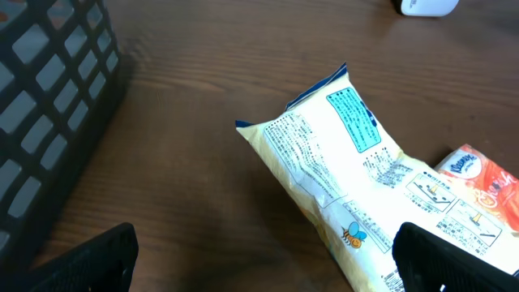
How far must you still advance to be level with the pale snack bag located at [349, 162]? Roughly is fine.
11 cm

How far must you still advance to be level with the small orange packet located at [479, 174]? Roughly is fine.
12 cm

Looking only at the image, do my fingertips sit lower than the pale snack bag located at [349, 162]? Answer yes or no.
yes

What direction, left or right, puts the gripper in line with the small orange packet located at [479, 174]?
right

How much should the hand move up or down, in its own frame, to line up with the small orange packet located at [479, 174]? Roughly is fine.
down: 5 cm

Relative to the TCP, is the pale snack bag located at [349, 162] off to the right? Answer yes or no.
yes

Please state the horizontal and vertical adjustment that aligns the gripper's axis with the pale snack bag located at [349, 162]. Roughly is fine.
right: 7 cm, down: 3 cm

